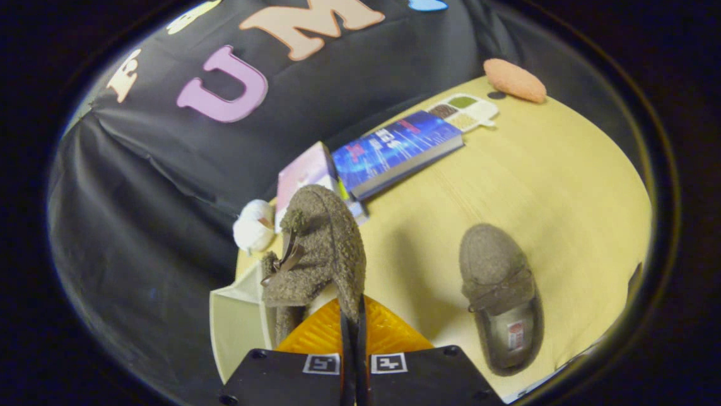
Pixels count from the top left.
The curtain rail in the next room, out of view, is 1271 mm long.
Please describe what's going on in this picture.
A black gripper holds up a fuzzy brownish-grey item of footwear over a pale yellow, wood-like tabletop, with another piece of similar footwear resting on the right. Books, a fluffy white item, a pale container and an orange oblong object are also around the table. Behind it hangs dark cloth decorated with colourful letters.

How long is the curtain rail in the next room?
1271 mm

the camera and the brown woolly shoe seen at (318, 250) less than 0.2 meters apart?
Yes

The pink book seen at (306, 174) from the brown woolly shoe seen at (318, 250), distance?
0.370 meters

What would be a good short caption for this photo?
Gripper lifting a fuzzy slipper-like shoe

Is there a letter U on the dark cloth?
Yes, a purple letter U is on the dark cloth.

